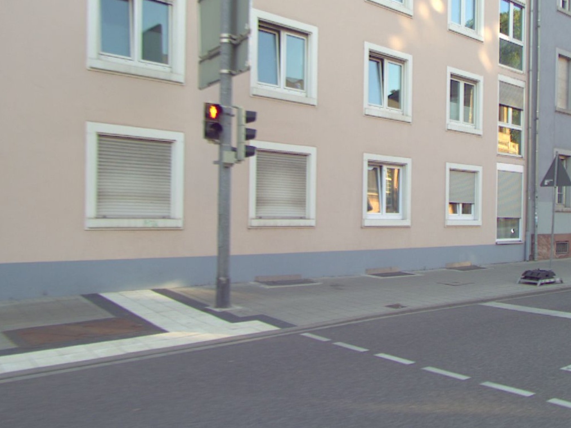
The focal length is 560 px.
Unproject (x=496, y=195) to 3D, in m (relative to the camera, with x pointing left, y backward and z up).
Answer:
(-6.47, -16.66, 0.55)

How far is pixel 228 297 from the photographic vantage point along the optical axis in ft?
28.8

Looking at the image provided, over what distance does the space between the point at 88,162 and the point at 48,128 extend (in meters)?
0.79

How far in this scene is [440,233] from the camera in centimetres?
1514

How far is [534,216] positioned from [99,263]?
1401 cm

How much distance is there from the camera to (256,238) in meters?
11.7

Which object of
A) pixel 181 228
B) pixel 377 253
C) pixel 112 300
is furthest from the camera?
pixel 377 253

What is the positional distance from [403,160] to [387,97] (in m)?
1.60

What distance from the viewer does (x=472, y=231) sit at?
16.0 metres

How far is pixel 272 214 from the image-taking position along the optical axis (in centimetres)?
1197

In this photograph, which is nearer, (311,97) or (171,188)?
(171,188)

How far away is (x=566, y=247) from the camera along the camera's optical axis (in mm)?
19170

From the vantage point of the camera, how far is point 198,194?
10907 mm

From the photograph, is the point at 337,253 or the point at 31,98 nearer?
the point at 31,98

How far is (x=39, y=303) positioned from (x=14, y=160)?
7.24ft

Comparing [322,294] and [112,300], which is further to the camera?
[322,294]

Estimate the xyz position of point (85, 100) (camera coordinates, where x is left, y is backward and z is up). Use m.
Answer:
(3.33, -9.67, 1.83)

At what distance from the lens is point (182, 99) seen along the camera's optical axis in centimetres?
1070

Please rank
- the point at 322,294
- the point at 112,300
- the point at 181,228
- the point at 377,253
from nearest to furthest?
the point at 112,300, the point at 322,294, the point at 181,228, the point at 377,253

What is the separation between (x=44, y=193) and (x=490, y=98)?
12723 mm

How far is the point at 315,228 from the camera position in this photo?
12600 mm

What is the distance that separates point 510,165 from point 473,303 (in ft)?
30.1

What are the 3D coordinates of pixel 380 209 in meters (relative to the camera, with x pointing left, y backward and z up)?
(-2.41, -13.93, 0.11)
